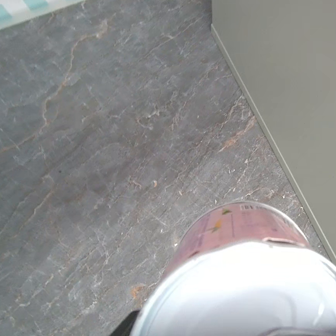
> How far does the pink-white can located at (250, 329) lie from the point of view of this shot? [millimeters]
Maybe 70 millimeters.
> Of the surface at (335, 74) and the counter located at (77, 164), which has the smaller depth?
The surface at (335, 74) is closer to the camera.
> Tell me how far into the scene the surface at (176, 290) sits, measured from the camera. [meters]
Around 0.074 meters.
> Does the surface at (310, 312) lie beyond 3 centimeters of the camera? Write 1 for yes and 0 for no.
1
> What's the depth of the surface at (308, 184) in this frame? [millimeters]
I'd say 319 millimeters.
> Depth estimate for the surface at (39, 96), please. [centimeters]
Somewhere near 48.5 centimeters.
